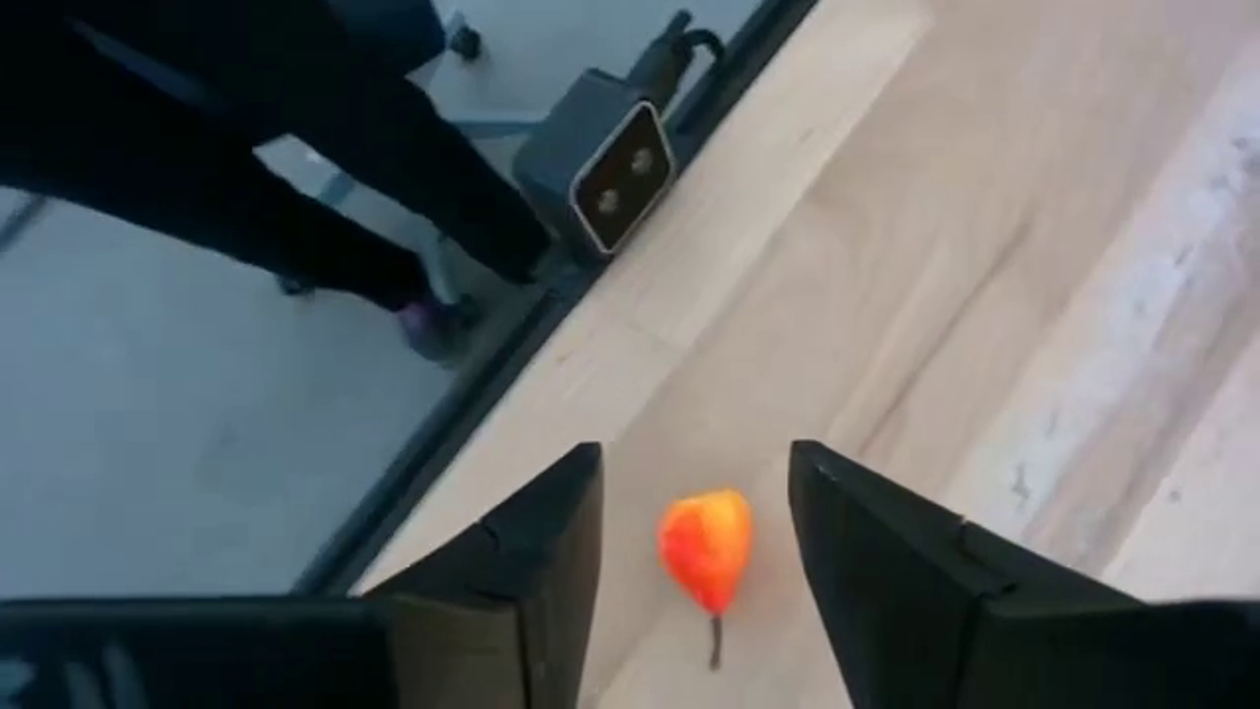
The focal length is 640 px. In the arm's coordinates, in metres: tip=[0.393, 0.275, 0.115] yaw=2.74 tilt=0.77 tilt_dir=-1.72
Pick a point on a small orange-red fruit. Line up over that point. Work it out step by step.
Small orange-red fruit: pixel (703, 548)
Where the gripper would land: (737, 523)
Error right in the image: about -0.010 m
Error up in the image: about -0.007 m
Image right, in the arm's axes = (cos(yaw), sin(yaw)) = (cos(2.74), sin(2.74)) = (-0.920, 0.391)
Image up, in the arm's axes = (-sin(yaw), cos(yaw)) = (-0.391, -0.920)
Move = error right * image right + error up * image up = -0.010 * (-0.920, 0.391) + (-0.007) * (-0.391, -0.920) = (0.012, 0.003) m
Goal = tip + move = (0.393, 0.275) + (0.012, 0.003) = (0.405, 0.278) m
Distance to move = sqrt(0.012^2 + 0.003^2) = 0.012 m
Lined up before moving (within 0.02 m)? 0.012 < 0.02, so yes
